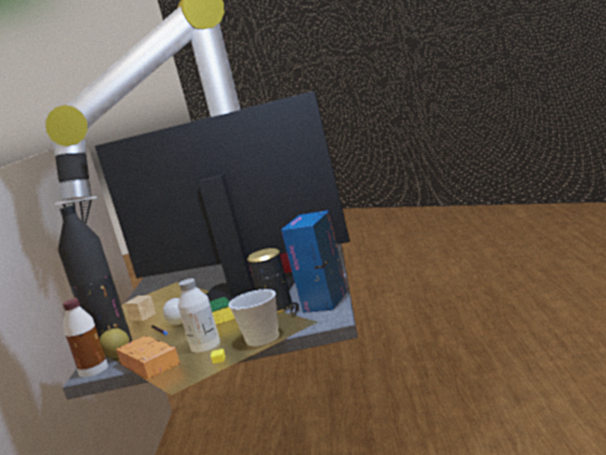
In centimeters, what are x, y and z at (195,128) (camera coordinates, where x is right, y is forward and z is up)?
(-23.2, 153.1, 21.3)

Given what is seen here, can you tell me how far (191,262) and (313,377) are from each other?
144.3 cm

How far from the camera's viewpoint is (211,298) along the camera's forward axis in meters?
1.615

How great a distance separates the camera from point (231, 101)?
173.8 centimetres

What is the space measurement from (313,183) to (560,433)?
4.025ft

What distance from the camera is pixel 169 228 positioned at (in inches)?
63.47

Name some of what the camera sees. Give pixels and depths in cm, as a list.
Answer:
- bottle (83, 340): 133.9 cm
- box (314, 261): 137.2 cm

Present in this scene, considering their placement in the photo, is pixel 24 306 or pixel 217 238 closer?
pixel 217 238

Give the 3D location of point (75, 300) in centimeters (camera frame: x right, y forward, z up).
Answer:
(-44.0, 134.9, -14.0)

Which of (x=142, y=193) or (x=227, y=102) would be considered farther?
(x=227, y=102)

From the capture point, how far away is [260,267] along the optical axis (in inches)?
55.93

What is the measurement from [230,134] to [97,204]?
126.7cm

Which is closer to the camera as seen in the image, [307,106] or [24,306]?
[307,106]

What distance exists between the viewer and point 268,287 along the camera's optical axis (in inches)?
56.26

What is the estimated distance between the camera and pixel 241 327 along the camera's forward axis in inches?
51.14

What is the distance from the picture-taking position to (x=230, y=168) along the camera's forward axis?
1539mm

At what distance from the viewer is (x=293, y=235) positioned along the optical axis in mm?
1370

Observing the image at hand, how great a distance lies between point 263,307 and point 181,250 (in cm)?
41.3
